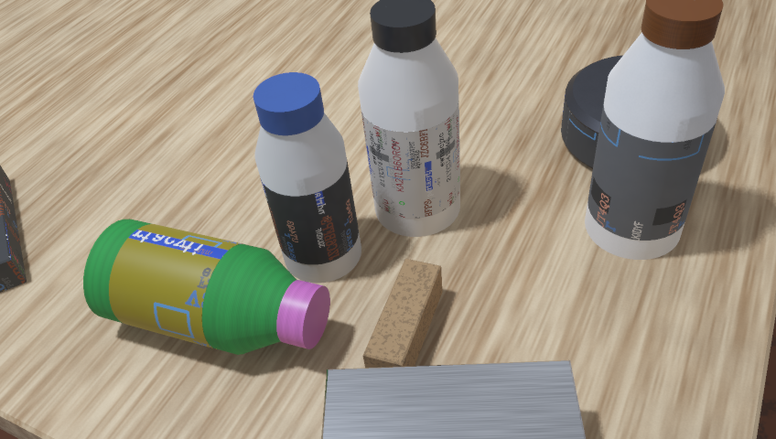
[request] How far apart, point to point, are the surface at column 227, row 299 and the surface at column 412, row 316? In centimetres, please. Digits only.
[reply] 8.5
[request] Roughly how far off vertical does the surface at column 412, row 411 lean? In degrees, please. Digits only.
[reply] 90
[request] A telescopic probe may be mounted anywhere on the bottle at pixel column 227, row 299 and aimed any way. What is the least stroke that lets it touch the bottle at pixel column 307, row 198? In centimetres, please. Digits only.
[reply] 1.2
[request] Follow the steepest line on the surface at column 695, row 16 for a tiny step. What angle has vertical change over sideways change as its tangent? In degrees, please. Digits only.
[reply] 1
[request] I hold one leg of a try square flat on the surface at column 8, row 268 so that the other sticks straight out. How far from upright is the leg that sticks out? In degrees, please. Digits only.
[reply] 90
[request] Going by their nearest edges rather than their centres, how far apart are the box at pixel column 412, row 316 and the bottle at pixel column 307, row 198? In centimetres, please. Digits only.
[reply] 3.2
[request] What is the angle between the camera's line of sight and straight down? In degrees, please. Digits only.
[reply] 45
